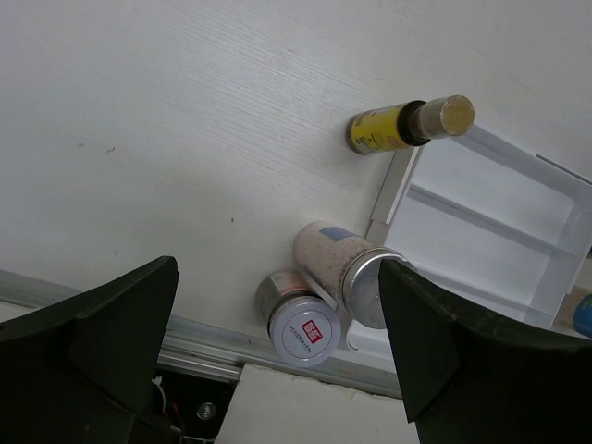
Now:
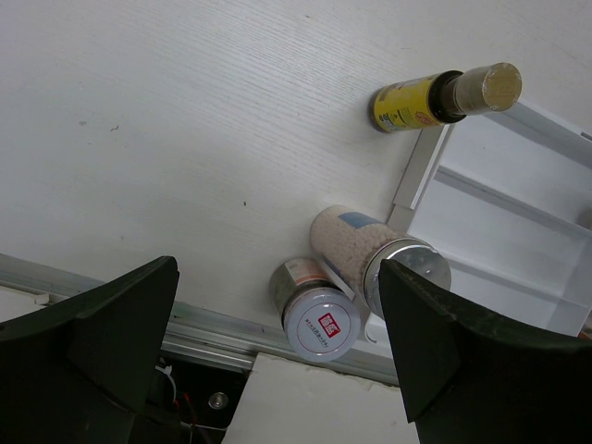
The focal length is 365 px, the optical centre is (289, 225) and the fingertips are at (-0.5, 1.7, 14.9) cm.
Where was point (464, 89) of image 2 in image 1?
[426, 117]
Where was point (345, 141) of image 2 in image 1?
[325, 162]
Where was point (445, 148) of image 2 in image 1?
[415, 168]
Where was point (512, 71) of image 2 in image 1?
[466, 102]
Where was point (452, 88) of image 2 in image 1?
[417, 115]
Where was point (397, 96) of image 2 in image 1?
[370, 122]
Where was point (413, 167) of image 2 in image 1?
[388, 186]
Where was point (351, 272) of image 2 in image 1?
[330, 281]
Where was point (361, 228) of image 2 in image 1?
[340, 240]
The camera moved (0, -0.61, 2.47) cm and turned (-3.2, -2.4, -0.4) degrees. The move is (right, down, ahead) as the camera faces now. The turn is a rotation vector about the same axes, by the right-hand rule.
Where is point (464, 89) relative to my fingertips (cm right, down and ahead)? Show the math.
In image 1: (426, 117)
Lens distortion: small
Corrected for the turn = (426, 117) rotated by (3.2, 2.4, 0.4) degrees = (447, 93)
Shift in x = 447 − 464 = -17 px
Pixels from centre = 447 − 289 = 158 px
Depth = (focal length × move right − pixels from centre × move ahead) / shift = (365 × 0 − 158 × 2.47) / (-17) = (0 − 390.26) / (-17) = -390.26 / (-17) = 23.0 cm
Right of the camera ≈ 11.2 cm
Down from the camera ≈ -8.6 cm
Offset = (right, down, depth) − fingertips = (11.2, -8.6, 23.0) − (-0.5, 1.7, 14.9) = (11.7, -10.3, 8.1) cm
Between the fingers? no
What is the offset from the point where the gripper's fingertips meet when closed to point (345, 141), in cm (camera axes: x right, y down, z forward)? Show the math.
In image 1: (325, 162)
Lens distortion: small
Corrected for the turn = (325, 162) rotated by (3.2, 2.4, 0.4) degrees = (342, 141)
Shift in x = 342 − 345 = -3 px, too small to triangulate
Depth by eye ≈ 35.5 cm
Right of the camera = (x − centre x) × depth / focal length = (345 − 289) × 35.5 / 365 = 5.4 cm
Down from the camera = (y − centre y) × depth / focal length = (141 − 225) × 35.5 / 365 = -8.2 cm
Offset = (right, down, depth) − fingertips = (5.4, -8.2, 35.5) − (-0.5, 1.7, 14.9) = (5.9, -9.9, 20.6) cm
Between the fingers? no
